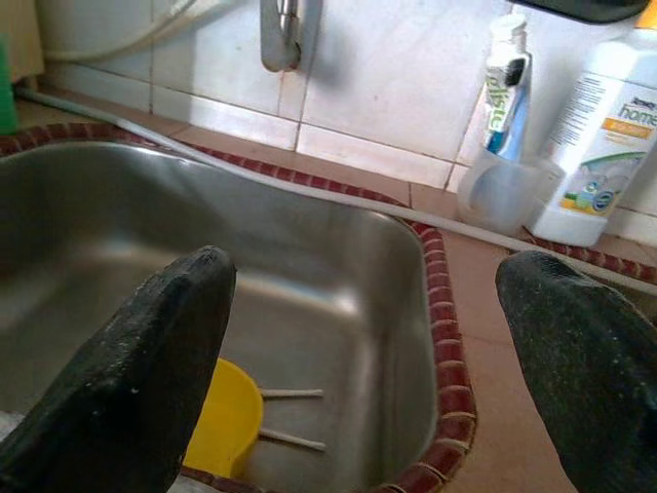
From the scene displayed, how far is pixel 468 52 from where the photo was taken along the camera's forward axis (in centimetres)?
44.0

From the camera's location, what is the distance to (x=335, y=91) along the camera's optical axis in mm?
477

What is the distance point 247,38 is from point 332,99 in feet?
0.379

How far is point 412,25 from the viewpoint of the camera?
43.5 cm

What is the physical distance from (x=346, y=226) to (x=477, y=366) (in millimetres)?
223

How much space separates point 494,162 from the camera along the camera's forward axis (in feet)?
1.268

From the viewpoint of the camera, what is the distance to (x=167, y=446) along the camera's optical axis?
0.069 m

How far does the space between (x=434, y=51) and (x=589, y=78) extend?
15.4cm

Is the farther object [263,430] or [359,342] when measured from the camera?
[359,342]

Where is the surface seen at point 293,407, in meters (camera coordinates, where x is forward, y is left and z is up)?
(0.371, 0.032, -0.149)

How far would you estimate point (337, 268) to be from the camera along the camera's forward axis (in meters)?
0.467

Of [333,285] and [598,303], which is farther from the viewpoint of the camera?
[333,285]

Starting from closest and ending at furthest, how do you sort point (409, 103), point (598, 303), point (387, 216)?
point (598, 303) < point (387, 216) < point (409, 103)

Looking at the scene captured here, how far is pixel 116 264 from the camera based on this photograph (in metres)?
0.474

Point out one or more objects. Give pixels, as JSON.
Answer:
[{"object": "yellow cup", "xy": [222, 425]}]

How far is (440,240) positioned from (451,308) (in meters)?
0.103

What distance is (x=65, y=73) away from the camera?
50.8 centimetres

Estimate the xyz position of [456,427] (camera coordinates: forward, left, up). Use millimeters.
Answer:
(212, -66, -96)
